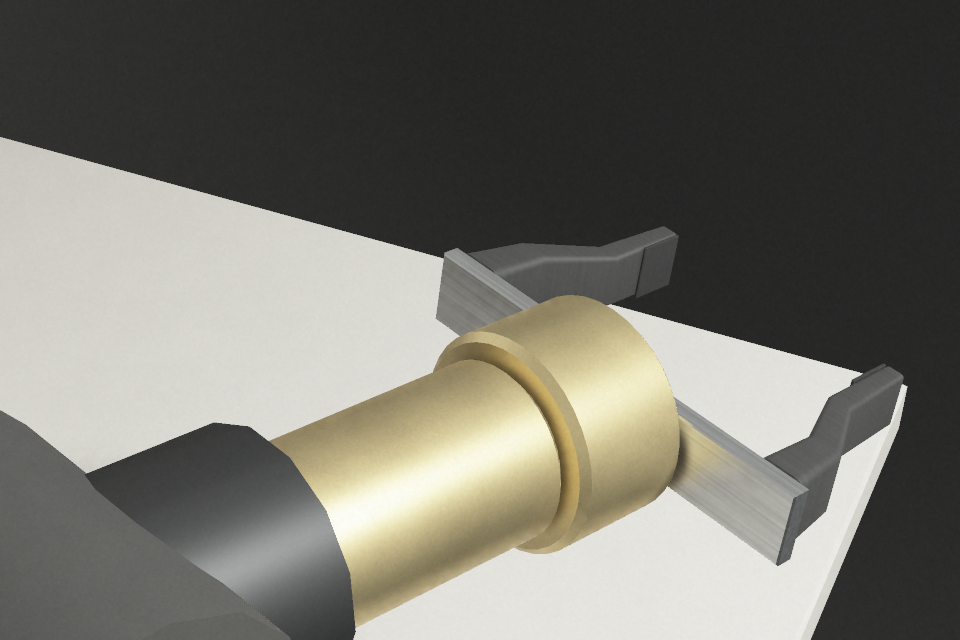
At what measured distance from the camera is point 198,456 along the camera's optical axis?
0.454 metres

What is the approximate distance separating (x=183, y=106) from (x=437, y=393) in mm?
2028

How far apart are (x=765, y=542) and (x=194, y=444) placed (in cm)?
15.3

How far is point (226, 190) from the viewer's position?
2324 millimetres

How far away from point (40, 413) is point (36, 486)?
477 mm

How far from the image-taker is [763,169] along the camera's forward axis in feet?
7.913

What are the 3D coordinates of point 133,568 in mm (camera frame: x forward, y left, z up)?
(406, 70, -50)

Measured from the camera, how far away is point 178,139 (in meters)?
2.412

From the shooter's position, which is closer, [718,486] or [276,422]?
[718,486]

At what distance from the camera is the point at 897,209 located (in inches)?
92.54

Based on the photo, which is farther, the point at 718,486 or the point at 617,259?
the point at 617,259

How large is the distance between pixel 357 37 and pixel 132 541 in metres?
2.267

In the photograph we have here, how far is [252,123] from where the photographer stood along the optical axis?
8.040ft

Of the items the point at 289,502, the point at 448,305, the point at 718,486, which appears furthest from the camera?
the point at 448,305

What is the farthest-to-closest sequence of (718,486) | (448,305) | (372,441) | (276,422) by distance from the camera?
(276,422) → (448,305) → (718,486) → (372,441)

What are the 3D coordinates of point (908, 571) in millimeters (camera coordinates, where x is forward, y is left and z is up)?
(1840, -393, -231)

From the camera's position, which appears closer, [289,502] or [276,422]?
[289,502]

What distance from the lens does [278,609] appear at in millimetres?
441

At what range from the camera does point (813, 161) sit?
2.432 m

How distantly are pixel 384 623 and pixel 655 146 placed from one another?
1.704m

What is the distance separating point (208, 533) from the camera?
17.20 inches

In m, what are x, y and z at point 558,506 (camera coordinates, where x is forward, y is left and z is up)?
(0.517, -0.020, -0.048)

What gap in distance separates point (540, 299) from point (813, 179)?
1.848 metres
